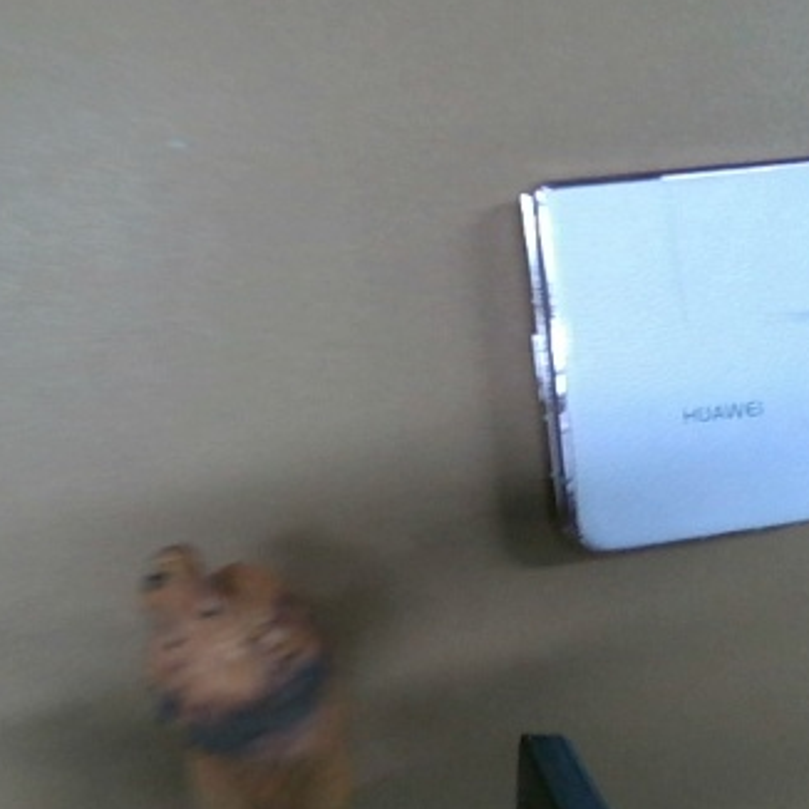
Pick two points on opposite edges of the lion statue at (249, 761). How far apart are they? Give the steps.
Real span ≈ 3.4 cm
Edge pixels: (186, 777), (345, 738)
Span in the image = sqrt((345 - 186)^2 + (777 - 738)^2) = 164 px
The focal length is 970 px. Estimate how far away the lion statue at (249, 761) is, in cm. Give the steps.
Depth = focal length * real span / span in the image = 970 * 3.4 / 164 = 20.1 cm
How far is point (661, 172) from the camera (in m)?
0.229
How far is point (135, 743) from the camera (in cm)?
23.5
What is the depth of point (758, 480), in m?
0.227
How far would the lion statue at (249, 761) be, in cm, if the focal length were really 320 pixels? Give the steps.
Depth = focal length * real span / span in the image = 320 * 3.4 / 164 = 6.6 cm
